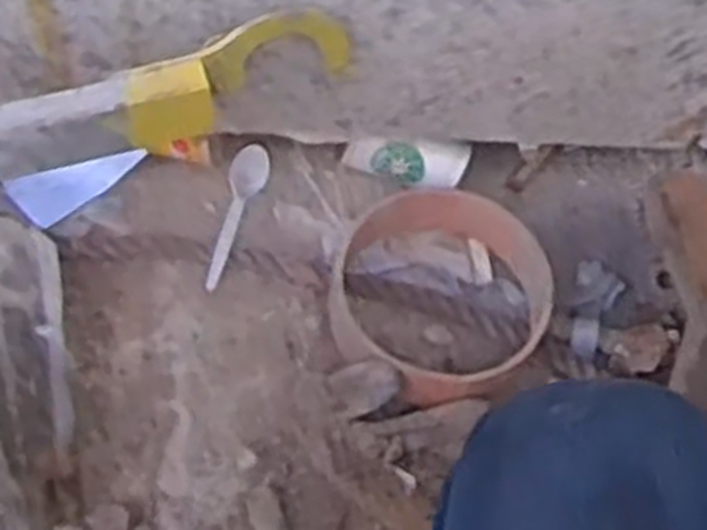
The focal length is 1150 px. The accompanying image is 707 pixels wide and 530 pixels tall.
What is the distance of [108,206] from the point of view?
93.4cm

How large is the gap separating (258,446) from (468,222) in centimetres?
24.6

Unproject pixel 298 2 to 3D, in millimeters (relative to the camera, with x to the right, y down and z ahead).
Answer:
(-34, -162, 702)

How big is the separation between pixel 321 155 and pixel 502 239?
16.9cm

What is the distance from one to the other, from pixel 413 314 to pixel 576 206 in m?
0.175

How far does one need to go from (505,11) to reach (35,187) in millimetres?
434

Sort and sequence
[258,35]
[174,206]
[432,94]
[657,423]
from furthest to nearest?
1. [174,206]
2. [432,94]
3. [258,35]
4. [657,423]

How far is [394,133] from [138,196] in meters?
0.239

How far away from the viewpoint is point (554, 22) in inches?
28.76

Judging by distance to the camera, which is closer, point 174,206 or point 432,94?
point 432,94

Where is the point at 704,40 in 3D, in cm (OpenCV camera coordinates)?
(22.3, -14.5, 75.6)

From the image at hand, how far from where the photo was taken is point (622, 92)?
0.809 metres

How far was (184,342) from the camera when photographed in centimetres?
86.2

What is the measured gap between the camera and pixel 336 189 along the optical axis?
0.971 metres

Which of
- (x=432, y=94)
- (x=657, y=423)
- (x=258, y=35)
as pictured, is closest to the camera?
(x=657, y=423)

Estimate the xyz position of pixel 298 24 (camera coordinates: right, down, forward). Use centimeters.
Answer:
(-3.5, -15.2, 72.0)

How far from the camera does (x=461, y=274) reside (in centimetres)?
94.0

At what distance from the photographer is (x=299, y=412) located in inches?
33.90

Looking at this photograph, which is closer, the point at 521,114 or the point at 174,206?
the point at 521,114

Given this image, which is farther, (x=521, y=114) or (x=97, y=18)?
(x=521, y=114)

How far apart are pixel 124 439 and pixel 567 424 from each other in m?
0.492

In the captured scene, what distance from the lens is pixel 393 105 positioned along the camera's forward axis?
0.828 meters

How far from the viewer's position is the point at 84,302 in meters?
0.920
